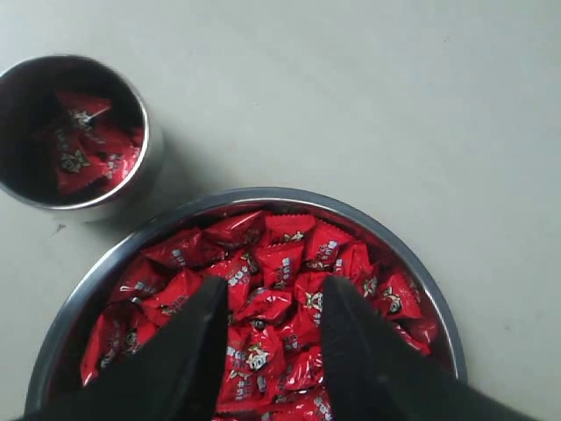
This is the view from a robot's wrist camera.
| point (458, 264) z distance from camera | 294 millimeters. |
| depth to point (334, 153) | 282 millimeters. |
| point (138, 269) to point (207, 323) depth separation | 134 millimeters. |
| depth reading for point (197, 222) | 230 millimeters. |
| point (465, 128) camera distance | 304 millimeters. |
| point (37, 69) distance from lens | 185 millimeters. |
